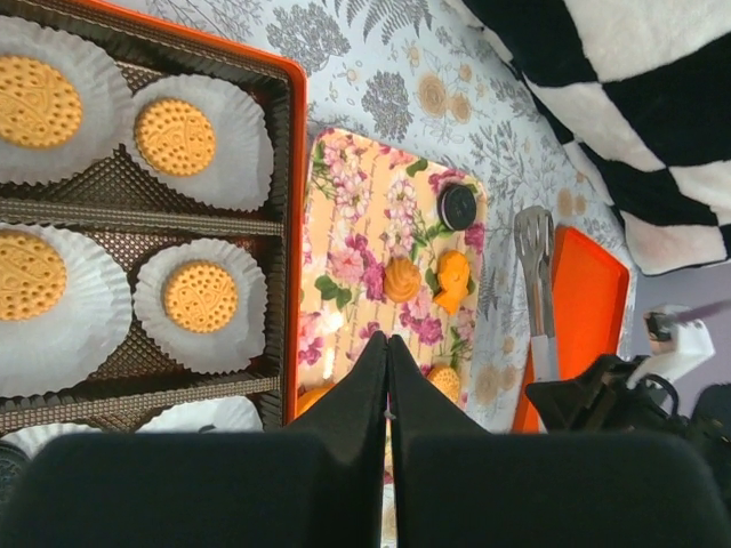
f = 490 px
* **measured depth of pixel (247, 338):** 13.6 in
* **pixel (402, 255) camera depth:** 17.8 in
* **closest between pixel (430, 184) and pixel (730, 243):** pixel (430, 184)
